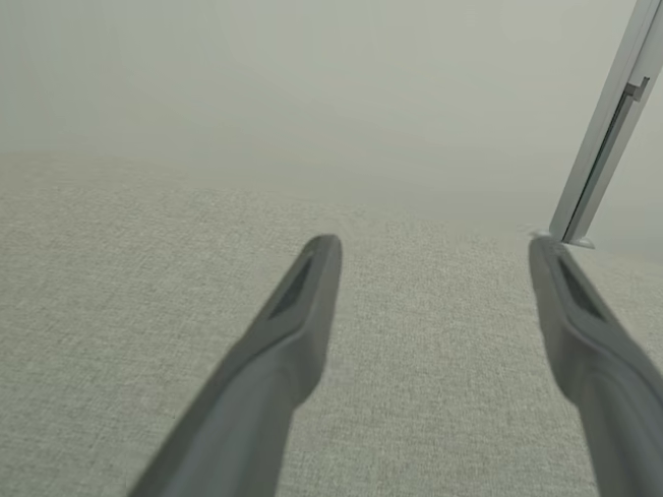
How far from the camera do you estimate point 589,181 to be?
697 millimetres

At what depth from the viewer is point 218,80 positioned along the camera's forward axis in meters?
0.740

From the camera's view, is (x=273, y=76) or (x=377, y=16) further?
(x=273, y=76)

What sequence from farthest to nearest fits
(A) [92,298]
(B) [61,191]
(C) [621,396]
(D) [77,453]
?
(B) [61,191]
(A) [92,298]
(D) [77,453]
(C) [621,396]

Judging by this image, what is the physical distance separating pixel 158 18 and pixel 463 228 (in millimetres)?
531

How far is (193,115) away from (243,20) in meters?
0.160

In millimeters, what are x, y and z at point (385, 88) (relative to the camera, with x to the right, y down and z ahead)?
(75, -225, 690)

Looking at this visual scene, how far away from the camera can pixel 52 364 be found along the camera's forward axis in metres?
0.267

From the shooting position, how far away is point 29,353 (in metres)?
0.273

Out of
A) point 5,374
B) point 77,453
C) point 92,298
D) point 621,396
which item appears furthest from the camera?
point 92,298

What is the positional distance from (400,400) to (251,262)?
0.146 metres

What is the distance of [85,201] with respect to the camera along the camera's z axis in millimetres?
410

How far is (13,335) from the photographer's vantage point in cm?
28.2

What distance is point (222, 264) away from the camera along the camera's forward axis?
0.349m

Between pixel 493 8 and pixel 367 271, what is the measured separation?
1.485 ft

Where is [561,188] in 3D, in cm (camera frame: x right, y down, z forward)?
(34.7, -9.1, 70.2)

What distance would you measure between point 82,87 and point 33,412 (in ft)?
2.179

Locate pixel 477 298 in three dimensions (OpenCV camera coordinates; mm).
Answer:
(102, 35, 341)

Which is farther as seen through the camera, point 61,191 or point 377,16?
point 377,16

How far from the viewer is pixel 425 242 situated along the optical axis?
40.7 centimetres

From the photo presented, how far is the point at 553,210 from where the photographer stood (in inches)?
28.46

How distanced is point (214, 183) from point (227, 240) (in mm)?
103

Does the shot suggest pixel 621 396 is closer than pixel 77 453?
Yes
